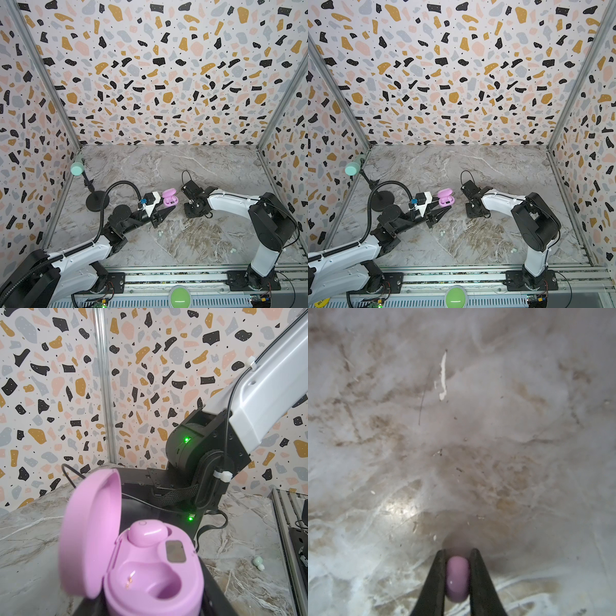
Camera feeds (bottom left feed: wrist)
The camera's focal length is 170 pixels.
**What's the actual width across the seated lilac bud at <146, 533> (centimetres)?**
1.3 centimetres

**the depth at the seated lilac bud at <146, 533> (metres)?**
About 0.084 metres.

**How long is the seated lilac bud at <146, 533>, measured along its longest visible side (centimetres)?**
I'd say 2.0 centimetres.

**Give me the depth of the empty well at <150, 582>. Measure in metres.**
Looks like 0.067 metres.

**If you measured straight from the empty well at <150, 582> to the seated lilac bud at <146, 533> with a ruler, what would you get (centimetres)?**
Roughly 2.1 centimetres in a straight line.

